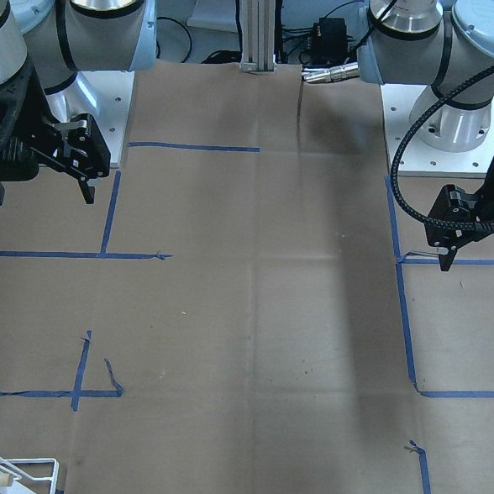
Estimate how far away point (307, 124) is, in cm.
112.2
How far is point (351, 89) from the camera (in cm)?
114.8
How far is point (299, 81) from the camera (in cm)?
115.7
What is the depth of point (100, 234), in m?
0.98
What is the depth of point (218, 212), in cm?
100.8
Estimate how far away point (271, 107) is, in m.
1.15
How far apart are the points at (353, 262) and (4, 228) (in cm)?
58.7
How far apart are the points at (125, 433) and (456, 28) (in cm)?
80.1
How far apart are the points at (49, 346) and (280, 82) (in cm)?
67.0
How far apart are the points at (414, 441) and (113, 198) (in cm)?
64.9
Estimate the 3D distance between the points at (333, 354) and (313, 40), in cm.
175.6
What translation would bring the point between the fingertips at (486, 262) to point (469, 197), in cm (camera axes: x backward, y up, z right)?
8.8, 5.1, -4.4
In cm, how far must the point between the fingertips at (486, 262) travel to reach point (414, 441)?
32.1
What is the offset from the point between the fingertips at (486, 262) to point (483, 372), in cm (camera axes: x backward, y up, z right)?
-27.5, -14.6, 8.3
